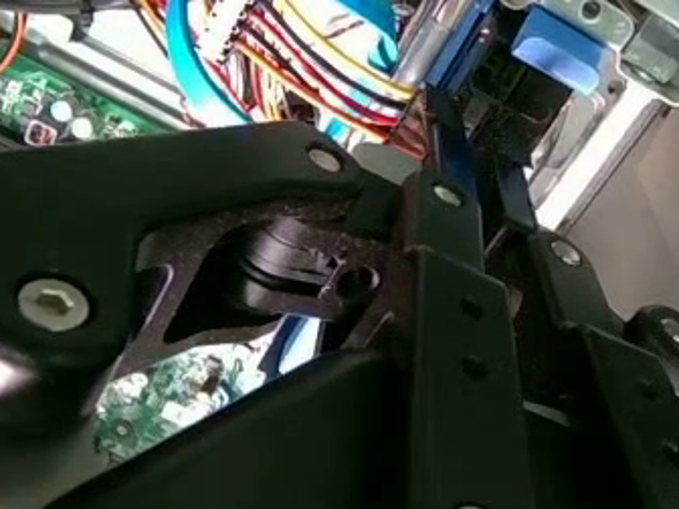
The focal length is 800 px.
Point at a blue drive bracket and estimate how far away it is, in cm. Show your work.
Pixel: (550, 47)
Edges: (521, 29), (599, 72)
Size in the image = √((599 − 521)² + (72 − 29)²) = 89 px
Real size ≈ 1.6 cm
Distance = focal length × real size ÷ size in the image = 800 × 1.6 ÷ 89 = 14.4 cm
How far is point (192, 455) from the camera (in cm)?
6.8
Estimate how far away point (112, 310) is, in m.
0.071
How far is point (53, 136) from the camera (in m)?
0.311
